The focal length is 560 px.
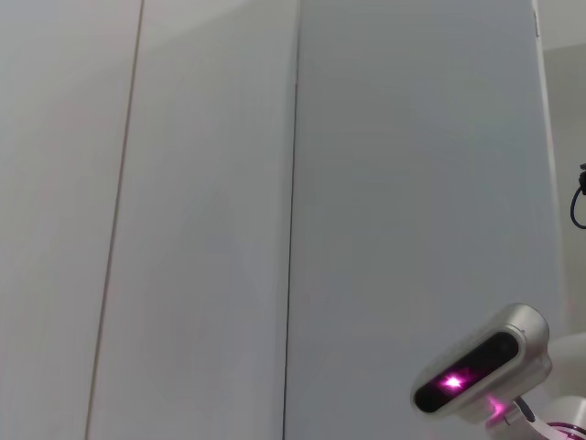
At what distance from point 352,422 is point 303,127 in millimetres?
461

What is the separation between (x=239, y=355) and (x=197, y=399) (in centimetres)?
10.1

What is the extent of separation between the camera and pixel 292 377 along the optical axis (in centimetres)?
82.5

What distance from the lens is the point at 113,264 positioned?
0.535 meters

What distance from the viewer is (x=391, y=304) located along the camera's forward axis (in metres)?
0.789

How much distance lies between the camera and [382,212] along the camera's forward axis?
2.715ft

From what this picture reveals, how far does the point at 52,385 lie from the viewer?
0.459 metres

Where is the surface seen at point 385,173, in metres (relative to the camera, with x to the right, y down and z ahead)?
(0.149, -0.074, 0.841)

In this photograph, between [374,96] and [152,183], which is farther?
[374,96]

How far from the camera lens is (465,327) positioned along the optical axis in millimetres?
738

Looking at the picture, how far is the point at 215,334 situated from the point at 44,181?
0.294 m

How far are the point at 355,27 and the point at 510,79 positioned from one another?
0.269m

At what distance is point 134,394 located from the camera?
54.5 cm

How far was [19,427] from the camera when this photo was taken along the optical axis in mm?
428

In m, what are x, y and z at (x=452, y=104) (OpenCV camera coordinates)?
(0.243, -0.172, 0.821)

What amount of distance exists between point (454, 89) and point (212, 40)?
35.8 cm

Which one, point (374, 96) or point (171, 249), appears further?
point (374, 96)

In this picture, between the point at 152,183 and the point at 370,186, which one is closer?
the point at 152,183

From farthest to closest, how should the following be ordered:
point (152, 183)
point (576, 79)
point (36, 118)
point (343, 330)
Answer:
point (576, 79) > point (343, 330) > point (152, 183) > point (36, 118)

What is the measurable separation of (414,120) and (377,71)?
0.357 ft

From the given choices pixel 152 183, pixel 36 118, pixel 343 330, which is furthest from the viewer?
pixel 343 330

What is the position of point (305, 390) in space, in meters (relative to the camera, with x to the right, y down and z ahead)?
(0.027, 0.244, 0.812)

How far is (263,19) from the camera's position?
87.6 centimetres
